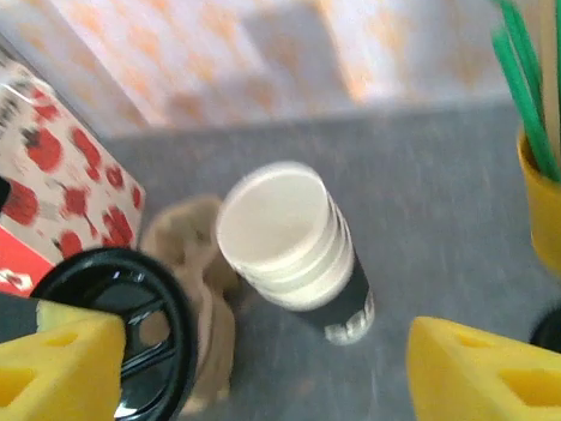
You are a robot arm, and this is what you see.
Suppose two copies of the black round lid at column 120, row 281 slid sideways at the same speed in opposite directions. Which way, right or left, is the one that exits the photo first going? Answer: Left
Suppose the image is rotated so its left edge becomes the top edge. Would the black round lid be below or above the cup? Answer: Above
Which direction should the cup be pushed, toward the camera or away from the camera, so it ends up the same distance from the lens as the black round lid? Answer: Toward the camera
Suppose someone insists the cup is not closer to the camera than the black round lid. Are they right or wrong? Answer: Right
